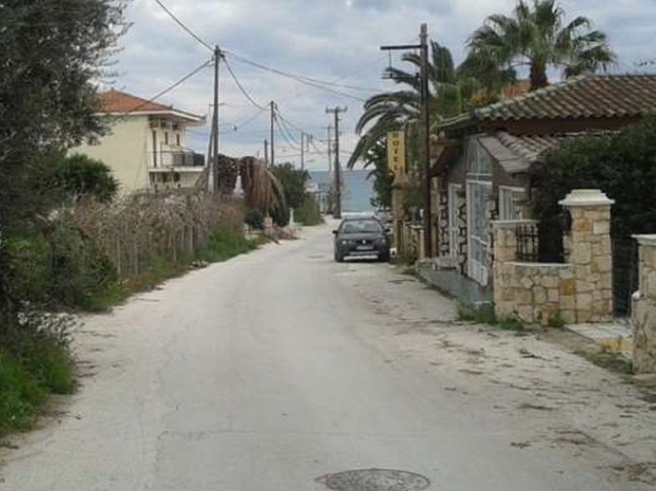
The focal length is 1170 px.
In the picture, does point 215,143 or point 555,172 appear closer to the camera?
point 555,172

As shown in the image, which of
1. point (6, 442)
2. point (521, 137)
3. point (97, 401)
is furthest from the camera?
point (521, 137)

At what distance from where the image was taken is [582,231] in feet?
57.4

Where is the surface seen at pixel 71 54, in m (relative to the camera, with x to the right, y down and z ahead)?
(-2.56, -1.90, 11.56)

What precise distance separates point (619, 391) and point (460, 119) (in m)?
13.4

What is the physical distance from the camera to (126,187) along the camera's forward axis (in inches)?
2645

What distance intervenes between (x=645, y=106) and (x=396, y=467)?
17.1 m

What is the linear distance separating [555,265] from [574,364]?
4.00m

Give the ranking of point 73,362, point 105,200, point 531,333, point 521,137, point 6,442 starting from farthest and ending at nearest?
point 105,200, point 521,137, point 531,333, point 73,362, point 6,442

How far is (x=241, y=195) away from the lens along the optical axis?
207 feet

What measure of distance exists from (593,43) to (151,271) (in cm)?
1538

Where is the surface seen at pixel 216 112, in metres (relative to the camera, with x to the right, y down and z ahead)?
(-5.20, -6.22, 54.63)

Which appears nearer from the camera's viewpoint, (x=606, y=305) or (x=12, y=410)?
(x=12, y=410)

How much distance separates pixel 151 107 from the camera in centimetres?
7064

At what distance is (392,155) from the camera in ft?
141

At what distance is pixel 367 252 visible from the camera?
4093 cm

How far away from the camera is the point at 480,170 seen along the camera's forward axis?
25.0 m

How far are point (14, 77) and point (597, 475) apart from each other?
6188 millimetres

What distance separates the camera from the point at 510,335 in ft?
56.8

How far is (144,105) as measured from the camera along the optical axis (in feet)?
230

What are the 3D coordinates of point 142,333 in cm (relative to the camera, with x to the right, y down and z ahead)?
(-287, 136, 1799)

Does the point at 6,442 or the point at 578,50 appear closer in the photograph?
the point at 6,442

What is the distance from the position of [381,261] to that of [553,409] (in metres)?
30.3
